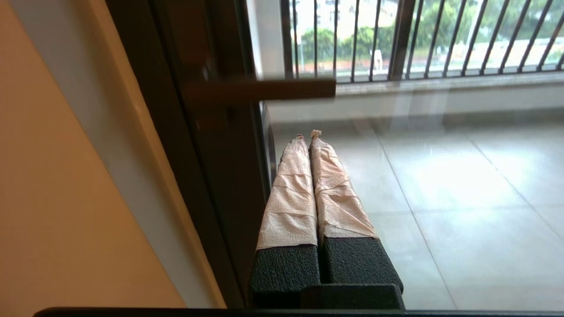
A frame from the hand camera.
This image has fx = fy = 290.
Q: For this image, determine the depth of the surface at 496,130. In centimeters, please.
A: Looks like 178.7 cm.
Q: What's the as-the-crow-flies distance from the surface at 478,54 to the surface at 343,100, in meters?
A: About 0.897 m, straight-line.
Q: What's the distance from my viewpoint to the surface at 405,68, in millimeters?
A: It's about 1857 mm away.
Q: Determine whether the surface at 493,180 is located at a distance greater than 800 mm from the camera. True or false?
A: true
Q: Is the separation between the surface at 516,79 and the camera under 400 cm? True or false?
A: true
